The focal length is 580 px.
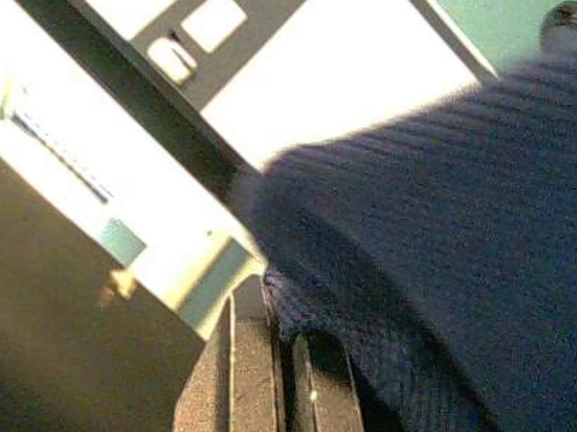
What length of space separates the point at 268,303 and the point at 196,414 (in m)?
0.019

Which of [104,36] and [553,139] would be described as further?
[104,36]

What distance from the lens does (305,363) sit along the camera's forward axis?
7.4 centimetres

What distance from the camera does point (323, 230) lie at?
2.76 inches

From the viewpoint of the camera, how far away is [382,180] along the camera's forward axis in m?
0.065

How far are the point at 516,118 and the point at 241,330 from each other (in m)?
0.043

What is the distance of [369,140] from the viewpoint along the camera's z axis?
0.067m

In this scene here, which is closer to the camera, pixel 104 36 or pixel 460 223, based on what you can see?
pixel 460 223

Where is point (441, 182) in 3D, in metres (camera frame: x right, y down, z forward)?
(0.016, -0.004, 0.062)

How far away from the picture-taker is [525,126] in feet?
0.200

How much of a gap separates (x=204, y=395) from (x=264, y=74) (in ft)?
3.785

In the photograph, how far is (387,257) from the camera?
66mm

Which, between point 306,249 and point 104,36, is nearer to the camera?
point 306,249

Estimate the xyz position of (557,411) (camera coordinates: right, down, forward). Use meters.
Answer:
(0.028, 0.021, 0.064)

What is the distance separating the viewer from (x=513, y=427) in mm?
67

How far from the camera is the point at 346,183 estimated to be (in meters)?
0.067

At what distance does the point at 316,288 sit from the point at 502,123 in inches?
1.18

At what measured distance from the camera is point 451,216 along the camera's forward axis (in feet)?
0.202

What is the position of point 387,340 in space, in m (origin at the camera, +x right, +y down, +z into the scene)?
(0.012, 0.015, 0.071)
